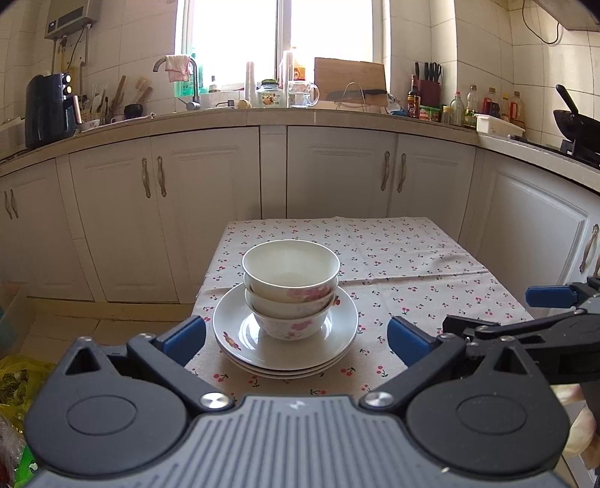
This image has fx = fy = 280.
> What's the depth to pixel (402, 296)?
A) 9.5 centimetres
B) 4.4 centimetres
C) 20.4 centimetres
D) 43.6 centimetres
D
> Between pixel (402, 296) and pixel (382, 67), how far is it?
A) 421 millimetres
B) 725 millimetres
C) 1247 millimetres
C
